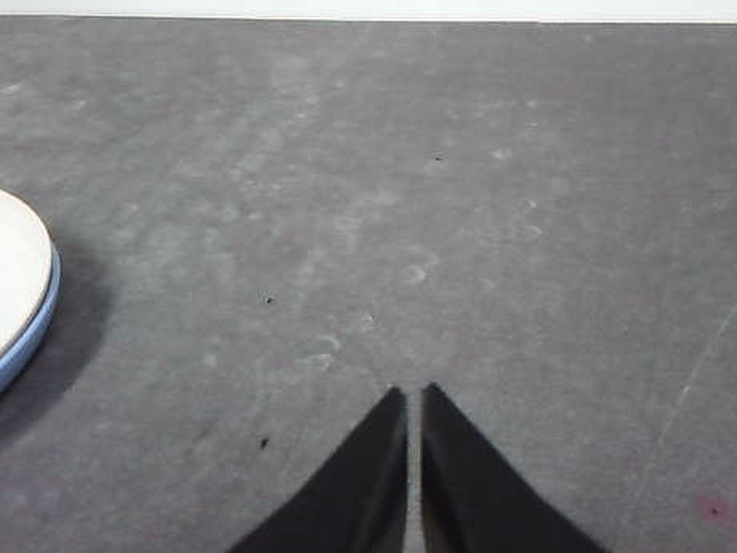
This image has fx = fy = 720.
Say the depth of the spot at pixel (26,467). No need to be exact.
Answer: 0.28 m
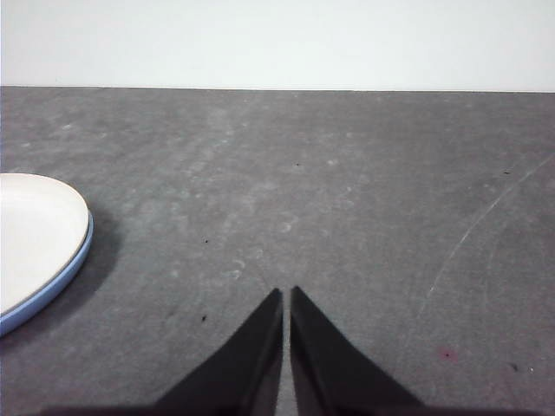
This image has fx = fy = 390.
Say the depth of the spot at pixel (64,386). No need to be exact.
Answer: 0.23 m
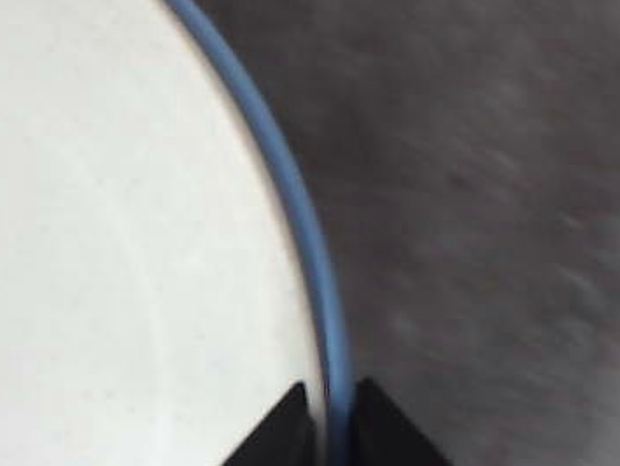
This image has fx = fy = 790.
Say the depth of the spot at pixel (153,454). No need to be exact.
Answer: 0.15 m
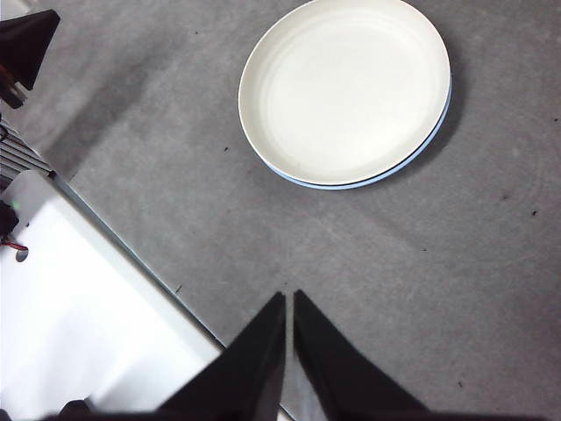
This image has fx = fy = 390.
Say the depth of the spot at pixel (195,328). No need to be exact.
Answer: 0.38 m
